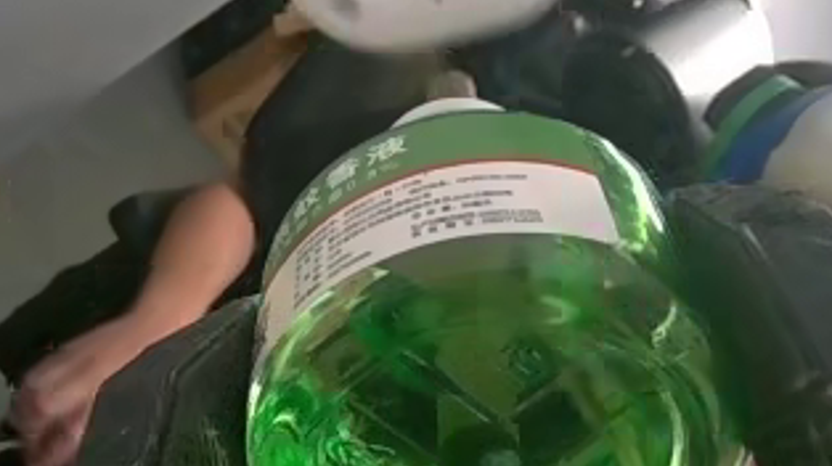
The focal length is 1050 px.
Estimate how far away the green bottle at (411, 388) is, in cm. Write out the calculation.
Actual size ≈ 3.7 cm
Endpoints: (250, 445), (680, 295)
Size in pixels = √((680 - 250)² + (445 - 295)²) = 455 px
Distance from the camera = focal length · actual size / size in pixels = 1050 · 3.7 / 455 = 8.5 cm
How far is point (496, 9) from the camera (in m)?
0.176
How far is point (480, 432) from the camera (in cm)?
9.3
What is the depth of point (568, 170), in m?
0.094
